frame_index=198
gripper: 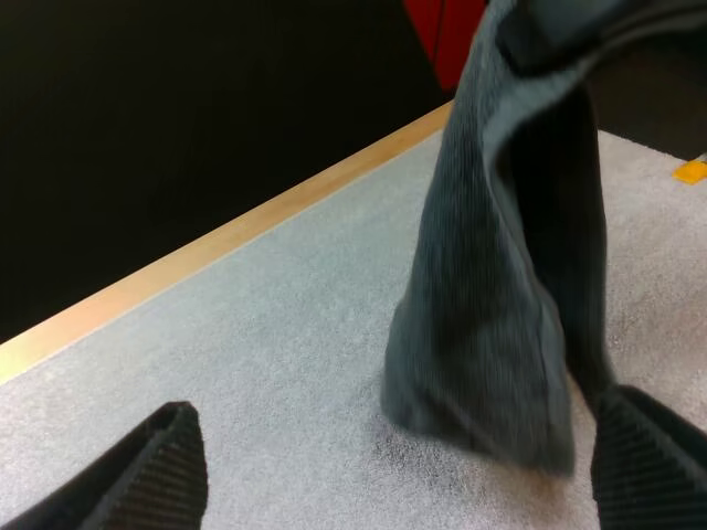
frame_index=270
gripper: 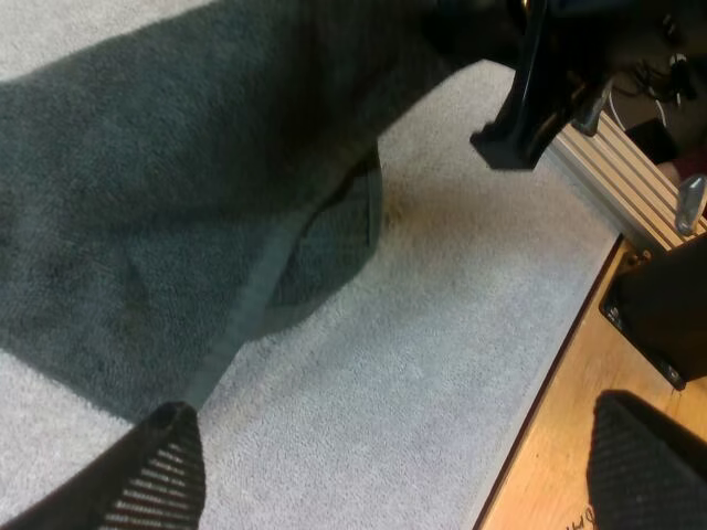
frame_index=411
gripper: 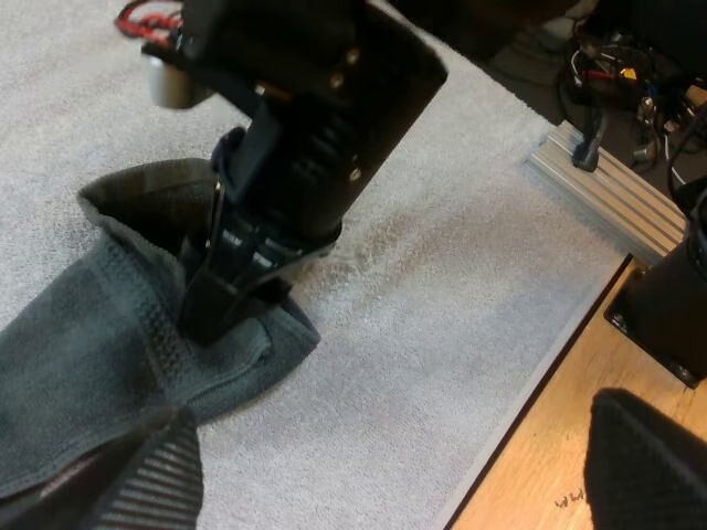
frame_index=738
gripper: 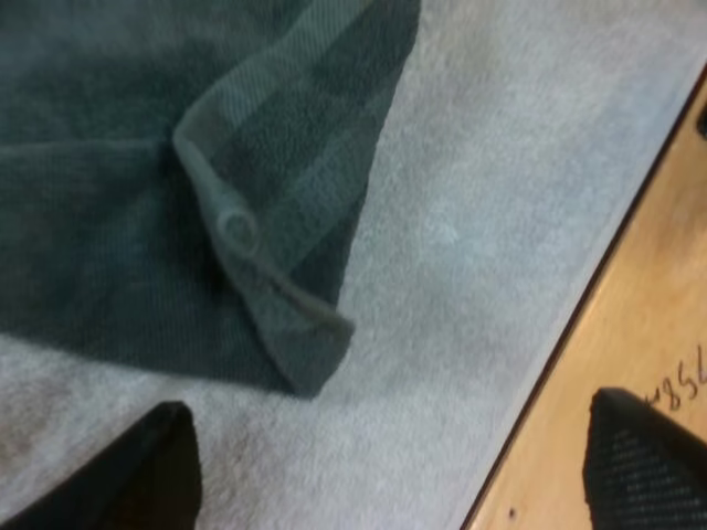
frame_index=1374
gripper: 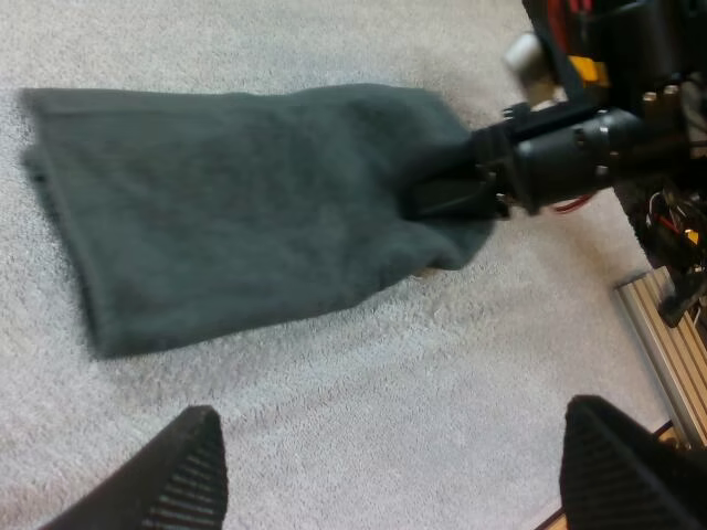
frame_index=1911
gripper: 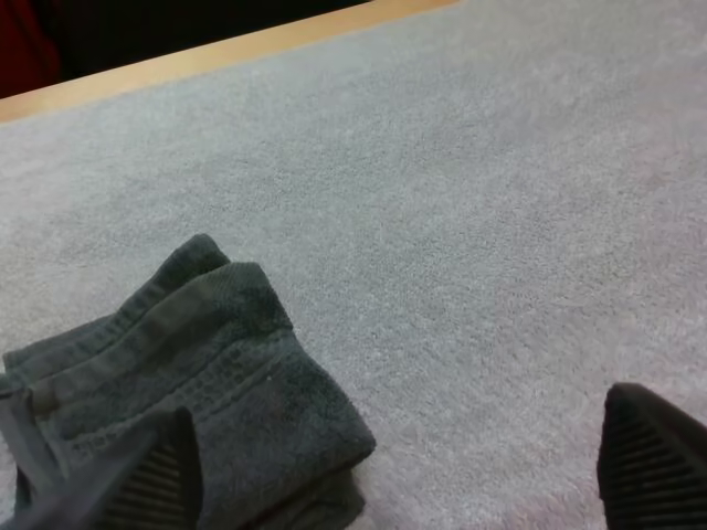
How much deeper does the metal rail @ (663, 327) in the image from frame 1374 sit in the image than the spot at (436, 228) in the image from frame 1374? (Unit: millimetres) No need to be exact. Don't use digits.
one hundred thirty-two millimetres
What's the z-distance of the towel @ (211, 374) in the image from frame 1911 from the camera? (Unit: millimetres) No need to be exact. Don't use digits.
three hundred twenty-two millimetres
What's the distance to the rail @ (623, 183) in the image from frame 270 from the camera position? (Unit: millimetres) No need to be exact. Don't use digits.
five hundred thirty-eight millimetres
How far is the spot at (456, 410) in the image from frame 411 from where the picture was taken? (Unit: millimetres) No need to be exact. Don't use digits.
four hundred forty-eight millimetres
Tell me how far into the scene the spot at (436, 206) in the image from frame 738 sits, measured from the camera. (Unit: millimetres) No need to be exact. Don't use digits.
three hundred fourteen millimetres
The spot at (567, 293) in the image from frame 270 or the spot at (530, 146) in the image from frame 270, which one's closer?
the spot at (530, 146) in the image from frame 270
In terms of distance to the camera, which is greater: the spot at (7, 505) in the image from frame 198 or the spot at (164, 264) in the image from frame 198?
the spot at (164, 264) in the image from frame 198
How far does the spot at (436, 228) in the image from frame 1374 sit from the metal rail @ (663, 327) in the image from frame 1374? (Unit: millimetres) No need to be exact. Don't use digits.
two hundred sixty millimetres
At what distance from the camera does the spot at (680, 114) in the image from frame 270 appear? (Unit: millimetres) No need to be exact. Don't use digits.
one thousand one hundred forty-two millimetres
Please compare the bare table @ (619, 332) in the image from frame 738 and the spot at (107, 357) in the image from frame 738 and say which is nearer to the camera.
the spot at (107, 357) in the image from frame 738
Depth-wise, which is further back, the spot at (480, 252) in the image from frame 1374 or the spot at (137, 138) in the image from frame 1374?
the spot at (480, 252) in the image from frame 1374
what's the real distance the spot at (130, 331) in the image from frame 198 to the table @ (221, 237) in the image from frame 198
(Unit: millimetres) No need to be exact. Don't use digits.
one hundred forty-four millimetres
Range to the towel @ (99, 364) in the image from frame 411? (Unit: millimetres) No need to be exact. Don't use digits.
three hundred eighty-two millimetres
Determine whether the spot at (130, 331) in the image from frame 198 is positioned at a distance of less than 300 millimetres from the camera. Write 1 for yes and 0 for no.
0
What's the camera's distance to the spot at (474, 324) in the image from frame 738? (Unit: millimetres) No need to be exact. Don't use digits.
three hundred ten millimetres
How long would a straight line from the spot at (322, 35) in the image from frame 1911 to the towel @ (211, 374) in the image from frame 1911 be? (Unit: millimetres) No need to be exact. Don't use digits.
four hundred thirty millimetres
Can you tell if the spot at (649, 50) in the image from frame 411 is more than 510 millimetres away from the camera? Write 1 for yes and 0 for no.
1
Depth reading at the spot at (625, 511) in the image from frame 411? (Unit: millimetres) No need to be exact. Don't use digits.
ninety millimetres
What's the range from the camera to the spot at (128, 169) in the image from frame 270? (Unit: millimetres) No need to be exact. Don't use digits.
three hundred eight millimetres
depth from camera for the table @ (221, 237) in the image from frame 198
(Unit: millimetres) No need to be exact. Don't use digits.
seven hundred sixteen millimetres
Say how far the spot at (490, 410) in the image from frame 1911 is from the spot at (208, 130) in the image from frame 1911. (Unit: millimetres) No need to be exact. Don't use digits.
three hundred forty-five millimetres
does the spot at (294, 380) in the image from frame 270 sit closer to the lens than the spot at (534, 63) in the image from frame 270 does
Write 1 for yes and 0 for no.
0
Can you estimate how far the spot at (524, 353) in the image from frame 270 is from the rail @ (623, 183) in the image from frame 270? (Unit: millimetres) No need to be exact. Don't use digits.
one hundred ninety-one millimetres
